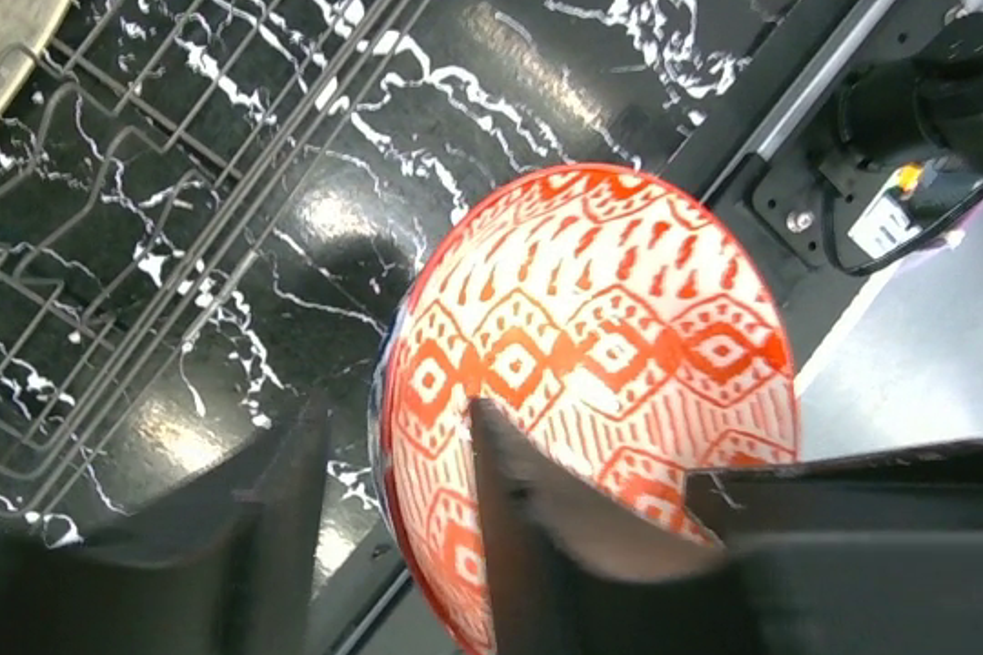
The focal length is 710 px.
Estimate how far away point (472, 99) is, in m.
0.409
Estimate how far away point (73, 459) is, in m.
0.381
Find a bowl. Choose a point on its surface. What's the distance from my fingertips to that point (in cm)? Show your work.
Where the fingertips would meet: pixel (401, 399), depth ≈ 14.9 cm
Bowl: pixel (592, 301), depth ≈ 19.2 cm
Ahead = object depth - fingertip depth = 19.2 - 14.9 = 4.3 cm
Right of the fingertips ≈ 5.1 cm
Down from the fingertips ≈ -2.1 cm
Straight-line distance = √(ahead² + right² + down²) = √(4.3² + 5.1² + (-2.1)²) = 7.0 cm
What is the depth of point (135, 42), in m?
0.371
